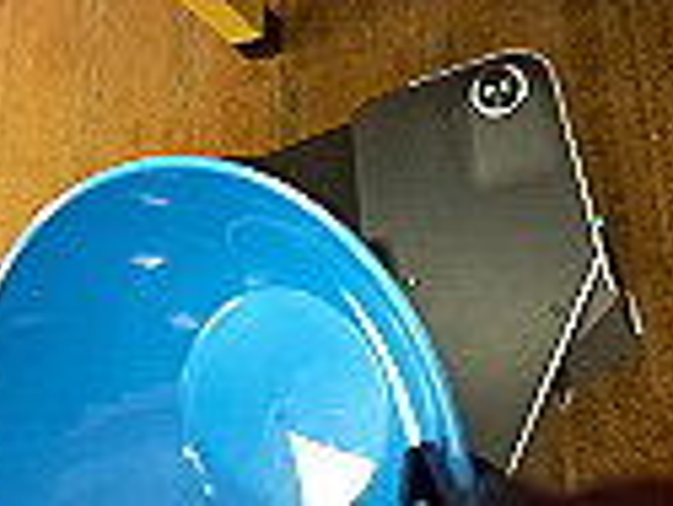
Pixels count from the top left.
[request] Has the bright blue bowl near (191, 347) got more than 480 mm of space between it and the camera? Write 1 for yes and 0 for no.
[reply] 0
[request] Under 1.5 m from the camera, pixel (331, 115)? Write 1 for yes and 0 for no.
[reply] 1
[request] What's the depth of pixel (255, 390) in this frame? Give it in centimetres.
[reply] 19.2 cm
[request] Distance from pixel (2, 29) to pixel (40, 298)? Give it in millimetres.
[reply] 1830 mm
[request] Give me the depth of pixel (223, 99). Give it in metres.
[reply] 1.063 m
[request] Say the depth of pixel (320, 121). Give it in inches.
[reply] 36.5 in
